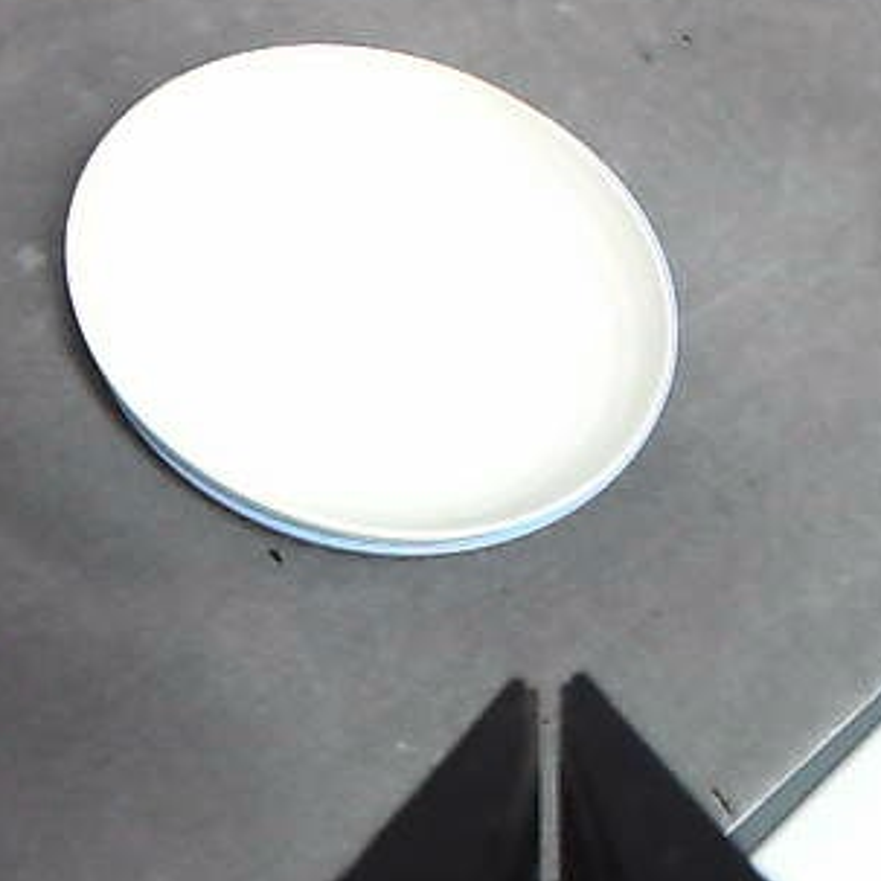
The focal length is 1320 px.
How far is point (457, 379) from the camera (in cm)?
45.4
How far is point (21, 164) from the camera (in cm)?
46.8
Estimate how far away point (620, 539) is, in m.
0.448
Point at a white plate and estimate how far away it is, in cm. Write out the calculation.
Location: (370, 292)
Endpoints: (71, 202), (666, 401)
Size in the image = √((666 - 71)² + (401 - 202)²) = 627 px
Real size ≈ 21.1 cm
Distance = focal length × real size / size in the image = 1320 × 21.1 / 627 = 44.4 cm
